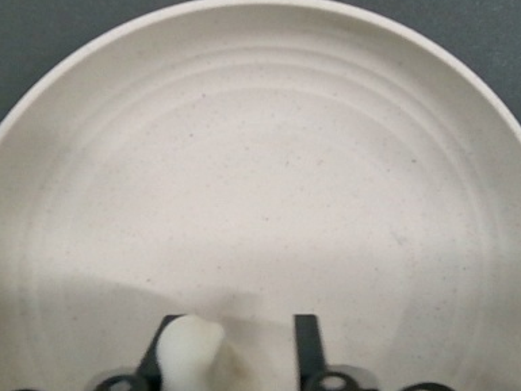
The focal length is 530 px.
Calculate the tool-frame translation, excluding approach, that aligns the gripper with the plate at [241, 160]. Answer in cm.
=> 0.1 to the left / 6.4 up
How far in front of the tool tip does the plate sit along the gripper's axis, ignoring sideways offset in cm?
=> 2.2
